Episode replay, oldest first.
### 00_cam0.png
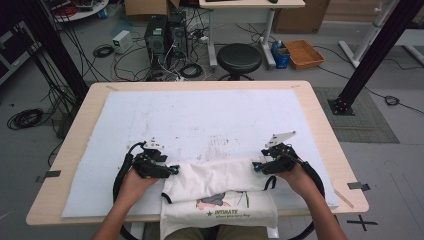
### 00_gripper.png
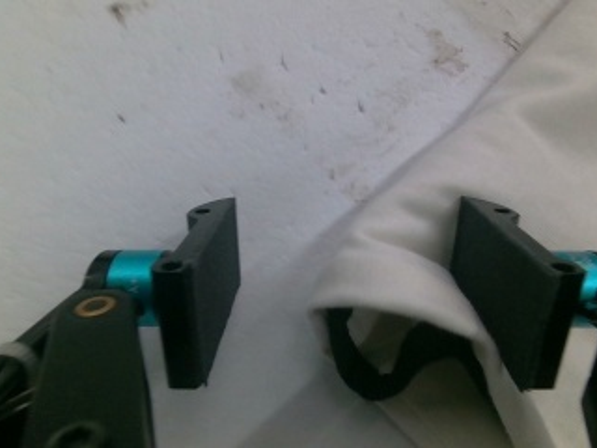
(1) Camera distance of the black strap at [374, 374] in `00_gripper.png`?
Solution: Around 87 mm.
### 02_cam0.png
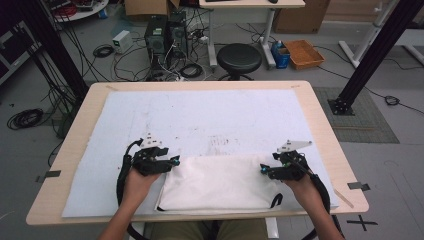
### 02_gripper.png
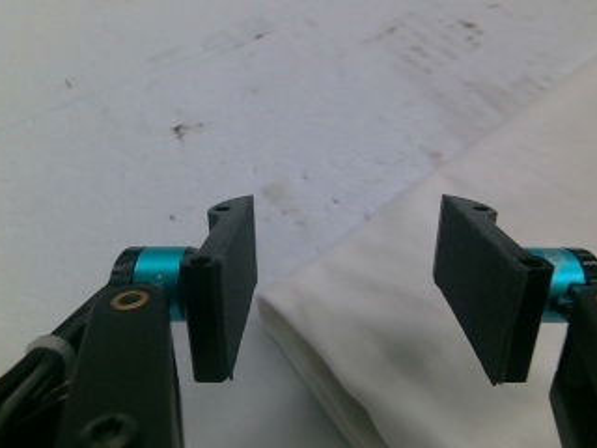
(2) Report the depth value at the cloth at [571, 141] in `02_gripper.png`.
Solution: Around 191 mm.
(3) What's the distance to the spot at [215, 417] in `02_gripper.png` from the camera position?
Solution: Around 121 mm.
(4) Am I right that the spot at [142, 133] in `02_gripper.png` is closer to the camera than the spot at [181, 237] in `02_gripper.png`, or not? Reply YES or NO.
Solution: NO.
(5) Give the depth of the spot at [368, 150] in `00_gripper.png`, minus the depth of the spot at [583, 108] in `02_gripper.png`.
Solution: -74 mm.
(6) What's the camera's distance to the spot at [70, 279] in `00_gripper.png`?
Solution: Around 105 mm.
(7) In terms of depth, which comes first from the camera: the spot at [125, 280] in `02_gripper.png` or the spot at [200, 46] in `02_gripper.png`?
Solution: The spot at [125, 280] in `02_gripper.png`.
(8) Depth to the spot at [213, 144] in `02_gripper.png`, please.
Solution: Around 174 mm.
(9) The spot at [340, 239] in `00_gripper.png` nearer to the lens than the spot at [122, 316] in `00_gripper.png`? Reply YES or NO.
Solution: NO.
